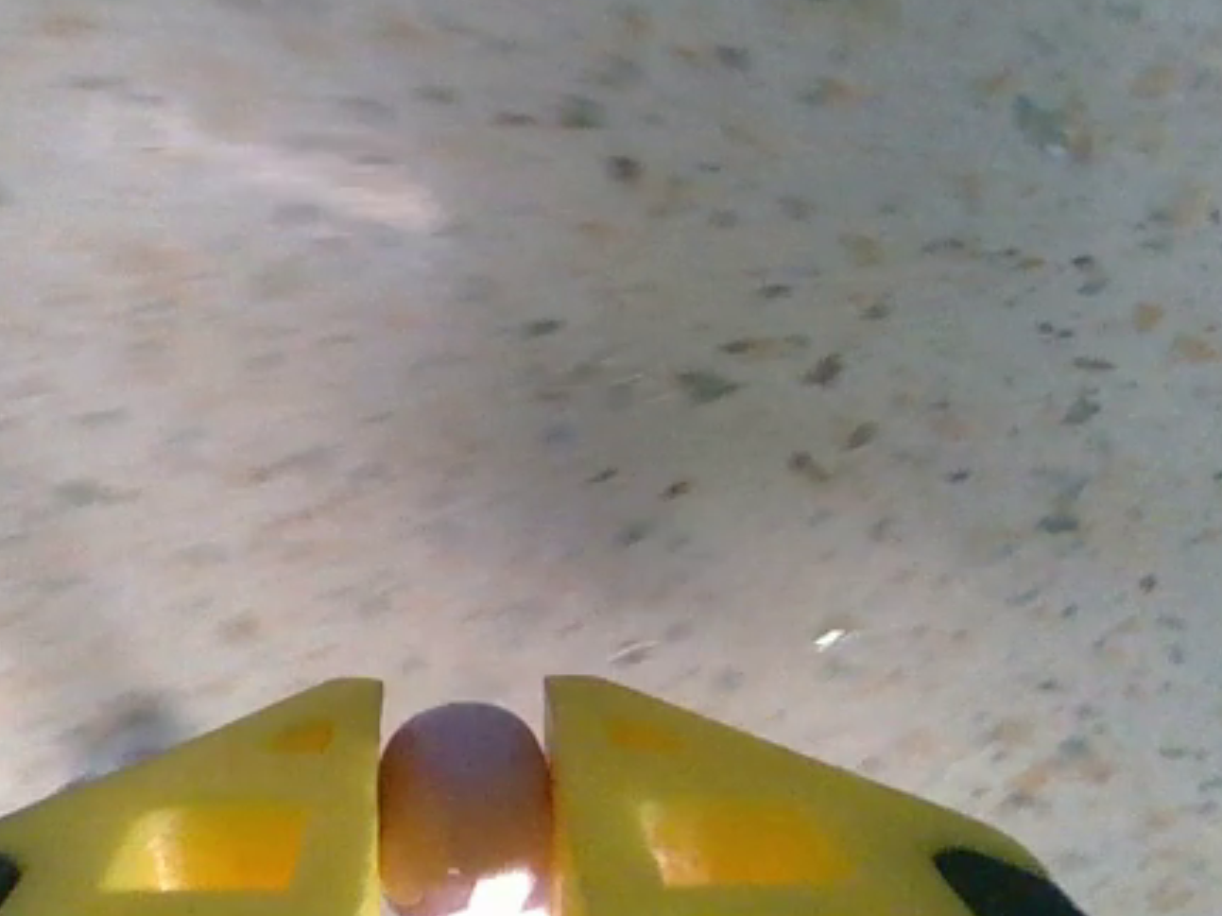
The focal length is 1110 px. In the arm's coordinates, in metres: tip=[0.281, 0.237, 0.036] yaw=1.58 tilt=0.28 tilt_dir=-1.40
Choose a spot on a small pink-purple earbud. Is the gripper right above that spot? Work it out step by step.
Small pink-purple earbud: pixel (466, 818)
Going straight down, the gripper lands at: (468, 735)
Error right in the picture ~ 0.003 m
Error up in the picture ~ 0.007 m (measured parallel to the ground, though from here the point appears below the landing spot)
Picture right, in the arm's axes = (cos(yaw), sin(yaw)) = (cos(1.58), sin(1.58)) = (-0.009, 1.000)
Picture up, in the arm's axes = (-sin(yaw), cos(yaw)) = (-1.000, -0.009)
Move = error right * picture right + error up * picture up = 0.003 * (-0.009, 1.000) + 0.007 * (-1.000, -0.009) = (-0.007, 0.003) m
Goal = tip + move = (0.281, 0.237) + (-0.007, 0.003) = (0.274, 0.240) m
Length of the move = sqrt((-0.007)**2 + 0.003**2) = 0.008 m
Lined up (within 0.02 m)? 0.008 < 0.02, so yes
